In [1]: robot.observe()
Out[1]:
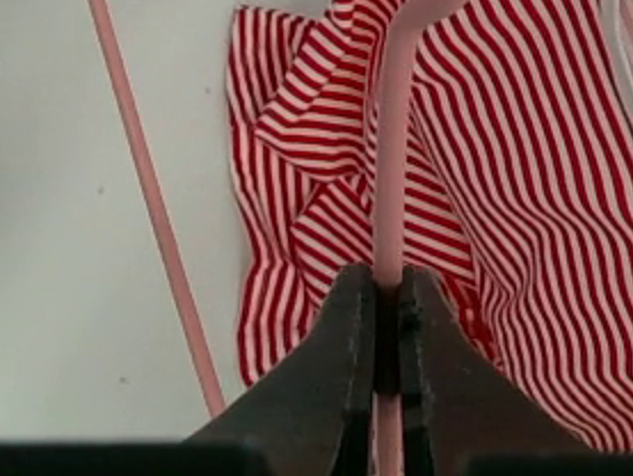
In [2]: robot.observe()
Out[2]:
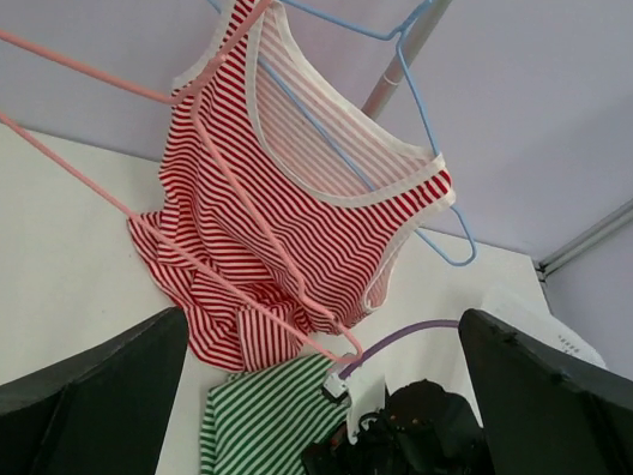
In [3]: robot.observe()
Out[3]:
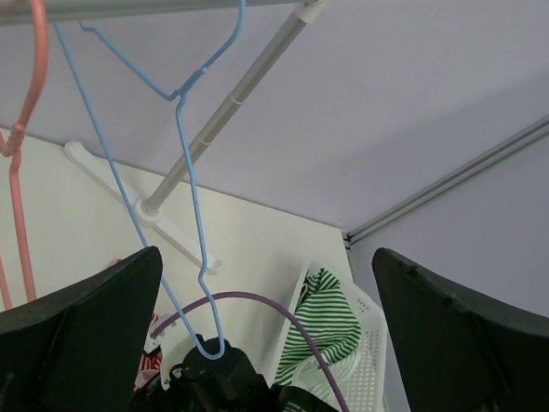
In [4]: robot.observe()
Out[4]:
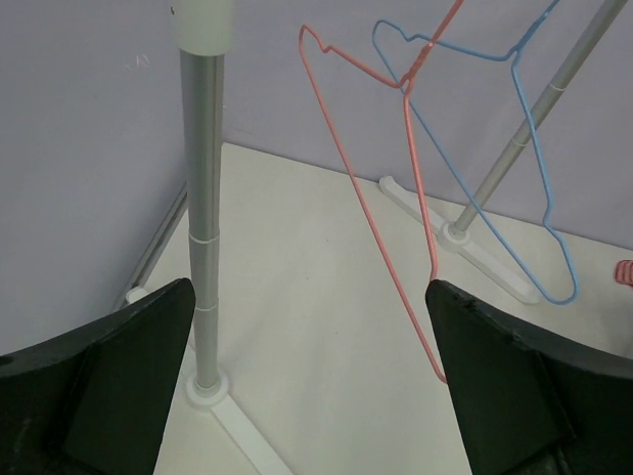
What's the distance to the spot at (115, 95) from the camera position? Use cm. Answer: It's roughly 49.6 cm from the lens.
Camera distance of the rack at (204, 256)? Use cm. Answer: Around 28.9 cm.
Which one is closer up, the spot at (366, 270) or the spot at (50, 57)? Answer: The spot at (50, 57) is nearer the lens.
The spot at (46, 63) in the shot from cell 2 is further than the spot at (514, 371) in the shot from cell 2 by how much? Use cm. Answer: The gap is 53.0 cm.
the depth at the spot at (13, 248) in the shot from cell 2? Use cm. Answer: 60.6 cm or so.
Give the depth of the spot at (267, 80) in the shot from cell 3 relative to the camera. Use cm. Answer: Approximately 61.4 cm.
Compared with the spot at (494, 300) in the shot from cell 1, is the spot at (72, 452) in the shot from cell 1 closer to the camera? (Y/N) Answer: Y
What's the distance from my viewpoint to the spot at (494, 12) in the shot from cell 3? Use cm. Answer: Estimated at 55.9 cm.
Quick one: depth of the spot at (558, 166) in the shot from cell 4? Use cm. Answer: Maybe 73.6 cm.
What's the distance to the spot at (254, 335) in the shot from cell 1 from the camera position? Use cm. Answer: The spot at (254, 335) in the shot from cell 1 sits about 53.1 cm away.
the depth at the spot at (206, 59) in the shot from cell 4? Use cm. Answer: I'd estimate 17.5 cm.
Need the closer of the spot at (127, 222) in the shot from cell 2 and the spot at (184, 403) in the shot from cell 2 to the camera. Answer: I'd say the spot at (184, 403) in the shot from cell 2.
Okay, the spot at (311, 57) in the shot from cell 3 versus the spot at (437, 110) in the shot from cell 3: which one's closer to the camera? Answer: It looks like the spot at (311, 57) in the shot from cell 3 is nearer.
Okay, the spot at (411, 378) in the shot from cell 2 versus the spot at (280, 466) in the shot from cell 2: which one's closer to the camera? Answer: Pretty sure it's the spot at (280, 466) in the shot from cell 2.
